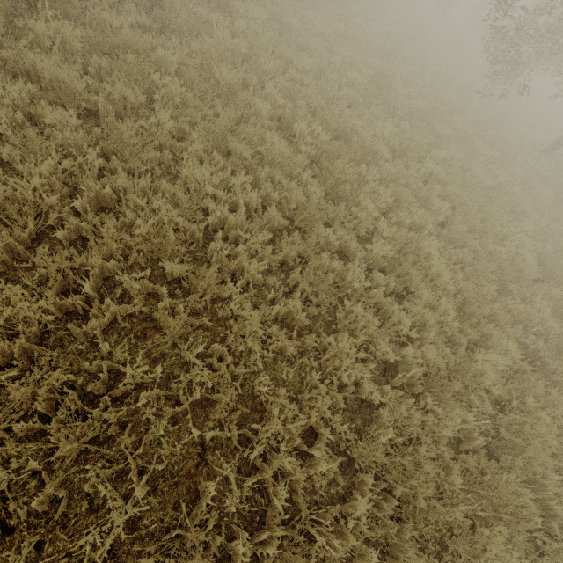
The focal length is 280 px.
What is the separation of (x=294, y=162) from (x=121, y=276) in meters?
3.58

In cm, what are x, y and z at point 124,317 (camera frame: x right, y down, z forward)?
(-181, 41, 324)

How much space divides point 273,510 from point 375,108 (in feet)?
29.6

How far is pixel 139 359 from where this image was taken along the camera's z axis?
2.83 metres

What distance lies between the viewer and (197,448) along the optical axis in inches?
113

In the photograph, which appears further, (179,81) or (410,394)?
(179,81)

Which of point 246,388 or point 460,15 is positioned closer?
point 246,388

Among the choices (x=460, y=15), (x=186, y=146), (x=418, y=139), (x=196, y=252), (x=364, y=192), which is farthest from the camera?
(x=460, y=15)

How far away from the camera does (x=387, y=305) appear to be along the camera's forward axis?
451 cm

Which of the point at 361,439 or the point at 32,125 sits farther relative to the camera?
the point at 32,125

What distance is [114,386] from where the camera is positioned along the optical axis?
287 centimetres

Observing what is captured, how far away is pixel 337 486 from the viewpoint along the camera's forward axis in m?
3.16

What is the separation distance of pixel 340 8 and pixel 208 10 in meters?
7.84

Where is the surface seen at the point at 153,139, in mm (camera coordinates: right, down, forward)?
(-2115, -2348, 4652)

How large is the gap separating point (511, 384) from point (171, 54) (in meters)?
8.25

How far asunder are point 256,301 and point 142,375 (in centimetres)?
170

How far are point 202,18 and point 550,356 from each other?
11.2 m

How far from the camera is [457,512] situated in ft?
9.10

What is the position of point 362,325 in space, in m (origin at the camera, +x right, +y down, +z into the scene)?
(1.13, 0.60, 3.90)

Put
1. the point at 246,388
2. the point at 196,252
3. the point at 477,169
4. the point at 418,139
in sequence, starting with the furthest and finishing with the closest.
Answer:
the point at 477,169 > the point at 418,139 > the point at 196,252 > the point at 246,388

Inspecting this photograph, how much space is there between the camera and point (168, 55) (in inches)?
215

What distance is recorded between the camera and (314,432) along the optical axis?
3365 millimetres

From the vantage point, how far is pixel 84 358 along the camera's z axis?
9.50ft
